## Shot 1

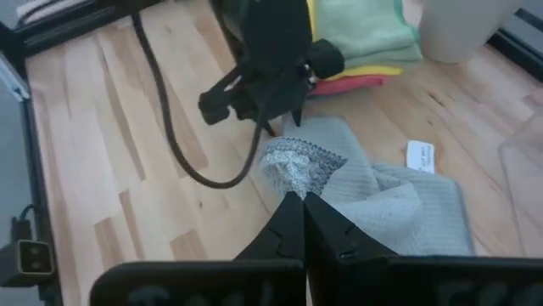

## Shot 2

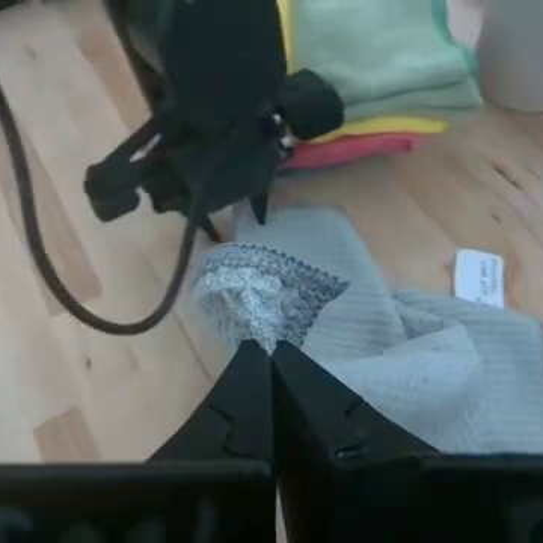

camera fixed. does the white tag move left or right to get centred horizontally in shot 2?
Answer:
left
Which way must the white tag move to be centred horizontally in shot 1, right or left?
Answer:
left
